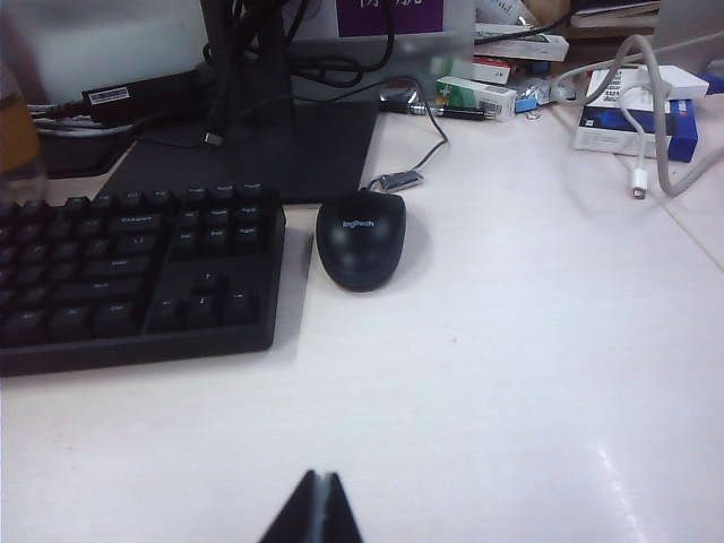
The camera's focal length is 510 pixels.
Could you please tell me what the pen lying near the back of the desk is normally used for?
Writing
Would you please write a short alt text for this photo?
A pale desk with computer accessories in front of a monitor stand, with cables and small boxes towards the back.
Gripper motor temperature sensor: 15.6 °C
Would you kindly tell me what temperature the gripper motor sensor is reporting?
The gripper motor temperature sensor is reporting 15.6 °C.
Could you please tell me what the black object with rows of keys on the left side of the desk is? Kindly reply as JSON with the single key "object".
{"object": "keyboard"}
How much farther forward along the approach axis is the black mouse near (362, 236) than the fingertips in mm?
around 231 mm
